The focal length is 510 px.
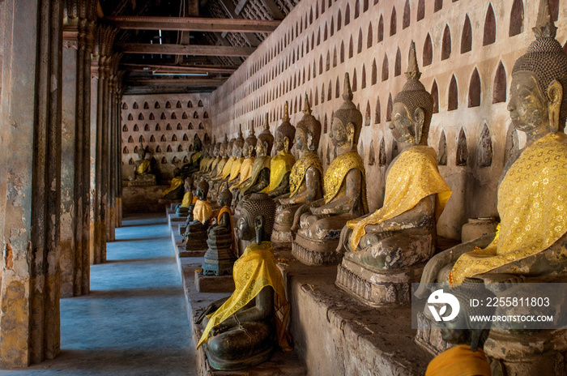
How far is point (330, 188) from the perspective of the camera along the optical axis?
5.50m

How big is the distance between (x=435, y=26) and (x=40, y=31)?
13.3 feet

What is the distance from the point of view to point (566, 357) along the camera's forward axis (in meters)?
2.46

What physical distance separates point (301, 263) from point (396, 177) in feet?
5.19

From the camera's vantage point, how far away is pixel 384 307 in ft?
11.6

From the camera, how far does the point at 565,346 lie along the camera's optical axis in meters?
2.46

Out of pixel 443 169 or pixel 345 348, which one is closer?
pixel 345 348

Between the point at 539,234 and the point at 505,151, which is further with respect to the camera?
the point at 505,151

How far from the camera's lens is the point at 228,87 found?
19.9 metres

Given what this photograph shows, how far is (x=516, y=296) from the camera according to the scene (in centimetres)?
242

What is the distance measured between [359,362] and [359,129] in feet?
9.94

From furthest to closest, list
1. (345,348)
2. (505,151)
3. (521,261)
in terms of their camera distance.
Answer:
1. (505,151)
2. (345,348)
3. (521,261)

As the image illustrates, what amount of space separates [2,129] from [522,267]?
4.71 metres

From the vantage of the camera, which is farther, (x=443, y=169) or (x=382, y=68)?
(x=382, y=68)

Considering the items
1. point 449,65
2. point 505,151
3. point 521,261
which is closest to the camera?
point 521,261

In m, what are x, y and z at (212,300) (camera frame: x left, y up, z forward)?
(0.82, -1.29, 5.93)

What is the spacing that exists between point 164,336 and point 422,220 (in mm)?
3337

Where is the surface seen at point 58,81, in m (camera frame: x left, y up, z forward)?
(2.34, 1.11, 5.34)

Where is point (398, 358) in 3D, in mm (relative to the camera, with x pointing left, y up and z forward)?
(-598, -884, 2664)

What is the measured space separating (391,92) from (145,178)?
1614cm

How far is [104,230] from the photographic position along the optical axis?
1058 centimetres

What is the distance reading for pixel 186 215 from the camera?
44.4 ft

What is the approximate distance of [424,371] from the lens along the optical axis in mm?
2533
